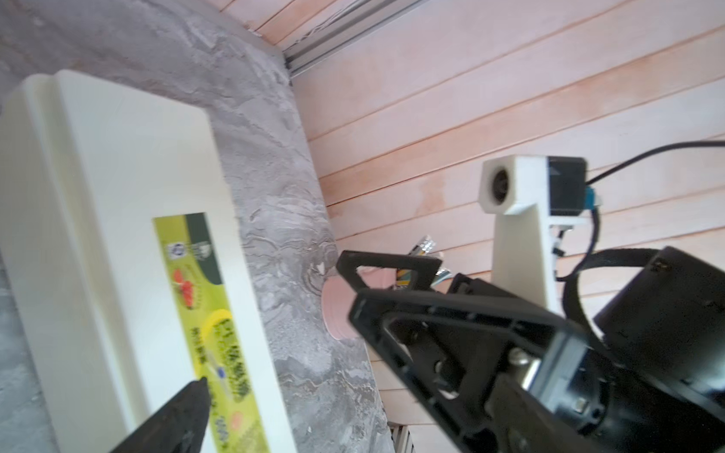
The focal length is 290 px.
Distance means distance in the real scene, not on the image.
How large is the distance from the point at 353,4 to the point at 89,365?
505mm

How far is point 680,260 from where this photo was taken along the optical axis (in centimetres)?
16.2

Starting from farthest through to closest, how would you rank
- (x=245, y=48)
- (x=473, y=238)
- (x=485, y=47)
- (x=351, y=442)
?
(x=473, y=238) > (x=485, y=47) > (x=351, y=442) > (x=245, y=48)

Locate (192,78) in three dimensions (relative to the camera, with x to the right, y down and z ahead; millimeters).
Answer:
(-169, -138, 279)

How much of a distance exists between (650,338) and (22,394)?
1.067ft

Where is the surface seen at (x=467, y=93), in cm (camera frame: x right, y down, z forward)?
(16.6, -19.7, 46.8)

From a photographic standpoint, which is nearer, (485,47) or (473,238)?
(485,47)

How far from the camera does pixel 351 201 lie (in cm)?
56.2

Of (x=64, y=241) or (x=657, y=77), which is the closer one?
(x=64, y=241)

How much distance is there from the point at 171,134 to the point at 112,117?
2.7 cm

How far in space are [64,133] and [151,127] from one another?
1.33 inches

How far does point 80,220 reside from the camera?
4.51 inches

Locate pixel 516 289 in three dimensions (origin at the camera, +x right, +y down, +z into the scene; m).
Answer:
(0.085, 0.033, 0.164)

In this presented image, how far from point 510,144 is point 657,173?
19.6 cm

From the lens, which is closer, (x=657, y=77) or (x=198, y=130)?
(x=198, y=130)

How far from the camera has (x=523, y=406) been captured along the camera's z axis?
0.080 m

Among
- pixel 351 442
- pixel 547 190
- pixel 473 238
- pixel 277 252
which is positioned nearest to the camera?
pixel 547 190

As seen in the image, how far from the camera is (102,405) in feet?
0.393

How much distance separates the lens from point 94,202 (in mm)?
112

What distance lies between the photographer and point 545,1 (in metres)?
0.417

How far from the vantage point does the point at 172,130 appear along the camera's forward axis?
150mm

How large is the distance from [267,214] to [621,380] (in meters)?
0.320

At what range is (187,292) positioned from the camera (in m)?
0.136
